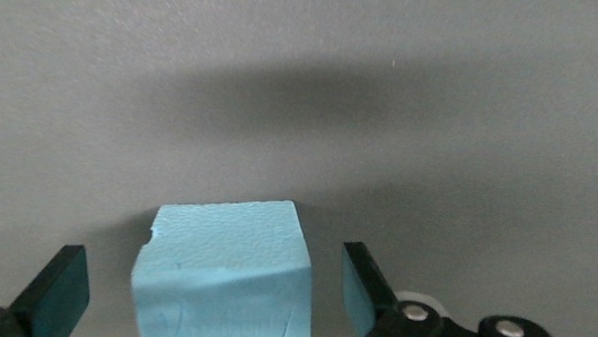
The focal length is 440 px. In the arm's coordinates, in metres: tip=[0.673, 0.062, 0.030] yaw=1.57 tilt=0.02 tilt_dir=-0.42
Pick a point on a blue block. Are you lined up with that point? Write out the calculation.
Blue block: pixel (223, 288)
Spot straight below the gripper: (216, 272)
Error right in the image ≈ 0.005 m
Error up in the image ≈ 0.009 m (measured in the arm's xy plane; from this camera angle, the point appears below the landing spot)
Image right, in the arm's axes = (cos(yaw), sin(yaw)) = (cos(1.57), sin(1.57)) = (0.001, 1.000)
Image up, in the arm's axes = (-sin(yaw), cos(yaw)) = (-1.000, 0.001)
Move = error right · image right + error up · image up = 0.005 · (0.001, 1.000) + 0.009 · (-1.000, 0.001) = (-0.009, 0.005) m
New position = tip + move = (0.673, 0.062) + (-0.009, 0.005) = (0.664, 0.067) m
Distance to move = √((-0.009)² + 0.005²) = 0.010 m
Lined up (within 0.02 m)? 0.010 < 0.02, so yes
